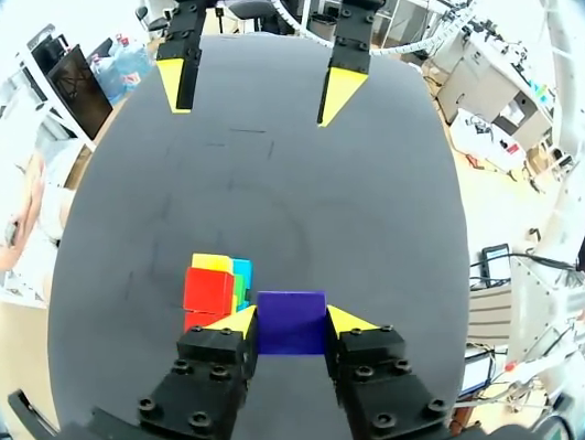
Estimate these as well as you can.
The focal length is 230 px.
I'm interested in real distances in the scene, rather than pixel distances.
direct distance the spot at pixel x=388, y=234–the spot at pixel x=426, y=271	8 cm
the spot at pixel x=426, y=271-the spot at pixel x=117, y=98 closer to camera	the spot at pixel x=426, y=271
distance the spot at pixel x=169, y=76 to the spot at pixel x=117, y=98	200 cm
